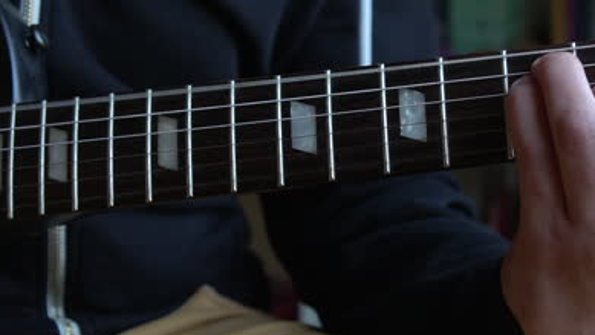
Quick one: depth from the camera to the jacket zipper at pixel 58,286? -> From the lens, the jacket zipper at pixel 58,286 is about 679 mm away.
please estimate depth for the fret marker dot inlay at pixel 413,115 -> The z-distance from the camera to the fret marker dot inlay at pixel 413,115 is 569 mm.
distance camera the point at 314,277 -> From where the picture was taken, the point at 314,277 is about 753 mm away.
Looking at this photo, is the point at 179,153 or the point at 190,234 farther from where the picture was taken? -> From the camera's viewpoint, the farther of the point at 179,153 and the point at 190,234 is the point at 190,234.
